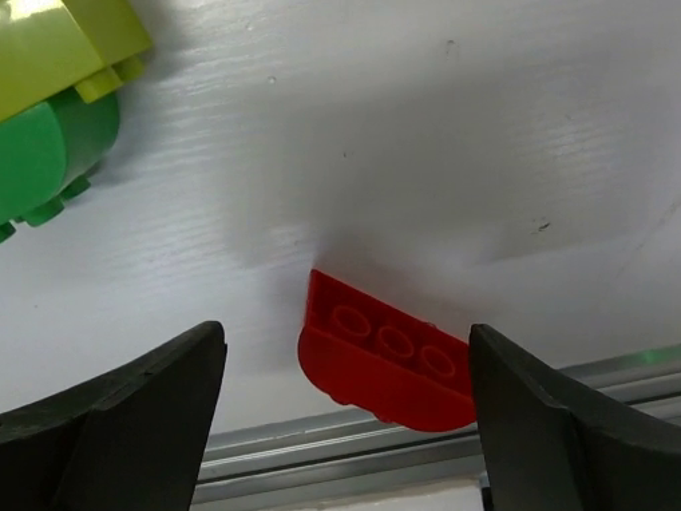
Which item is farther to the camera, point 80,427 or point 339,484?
point 339,484

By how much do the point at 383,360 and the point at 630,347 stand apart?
0.098 metres

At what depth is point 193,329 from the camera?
138mm

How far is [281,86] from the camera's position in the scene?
14.3 centimetres

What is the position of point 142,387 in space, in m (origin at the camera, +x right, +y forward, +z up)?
(-0.037, 0.098, -0.025)

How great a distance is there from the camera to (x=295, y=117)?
147 mm

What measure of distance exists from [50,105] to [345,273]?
9.2 cm

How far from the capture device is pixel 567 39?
135 mm

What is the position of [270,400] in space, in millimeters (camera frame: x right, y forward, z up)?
(-26, 198, -55)

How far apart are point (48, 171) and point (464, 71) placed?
0.106 meters

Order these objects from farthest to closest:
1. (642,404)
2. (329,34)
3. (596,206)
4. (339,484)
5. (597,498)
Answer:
(339,484), (642,404), (596,206), (329,34), (597,498)

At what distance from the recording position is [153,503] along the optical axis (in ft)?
0.335

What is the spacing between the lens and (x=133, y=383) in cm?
9.9

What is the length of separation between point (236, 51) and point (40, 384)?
0.143 meters

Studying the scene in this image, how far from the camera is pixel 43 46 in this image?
0.112m

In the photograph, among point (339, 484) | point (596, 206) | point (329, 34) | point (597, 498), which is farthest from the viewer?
point (339, 484)

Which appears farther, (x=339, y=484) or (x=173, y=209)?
(x=339, y=484)

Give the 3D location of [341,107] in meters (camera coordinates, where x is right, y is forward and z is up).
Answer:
(0.000, 0.145, 0.040)

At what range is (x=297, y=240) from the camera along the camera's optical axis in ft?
0.541

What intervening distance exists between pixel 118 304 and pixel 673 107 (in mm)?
180

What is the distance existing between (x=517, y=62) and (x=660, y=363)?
0.125m

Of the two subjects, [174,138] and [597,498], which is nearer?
[597,498]

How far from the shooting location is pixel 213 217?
6.37 inches
